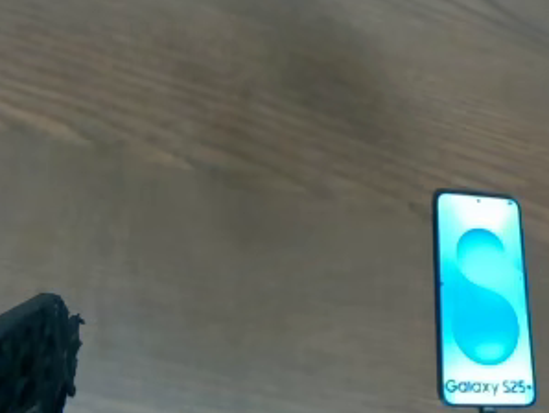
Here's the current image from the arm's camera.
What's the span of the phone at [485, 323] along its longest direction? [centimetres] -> 16.0 centimetres
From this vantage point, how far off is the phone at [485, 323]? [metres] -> 0.453 metres
